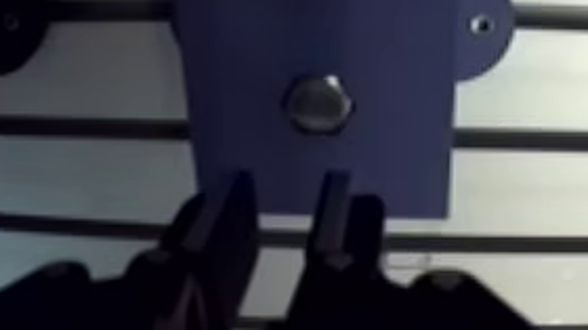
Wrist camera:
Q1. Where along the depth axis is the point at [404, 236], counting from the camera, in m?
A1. 0.329m.

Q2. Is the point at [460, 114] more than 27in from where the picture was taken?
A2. No.

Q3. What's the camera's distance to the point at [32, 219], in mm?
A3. 357mm.

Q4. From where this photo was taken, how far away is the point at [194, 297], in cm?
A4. 13.9cm.

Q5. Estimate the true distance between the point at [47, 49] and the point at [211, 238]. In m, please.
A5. 0.183m.

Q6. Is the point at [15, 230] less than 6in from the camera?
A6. No.

